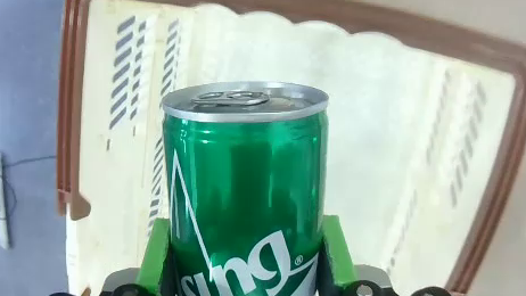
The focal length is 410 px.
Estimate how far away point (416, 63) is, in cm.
34.8
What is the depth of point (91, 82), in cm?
23.9
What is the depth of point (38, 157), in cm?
149.2
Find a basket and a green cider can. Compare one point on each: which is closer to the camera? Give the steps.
Basket: pixel (434, 98), depth ≈ 34.8 cm
Green cider can: pixel (244, 141), depth ≈ 10.6 cm
Comparison: 10.6 < 34.8
Closer to the camera: green cider can
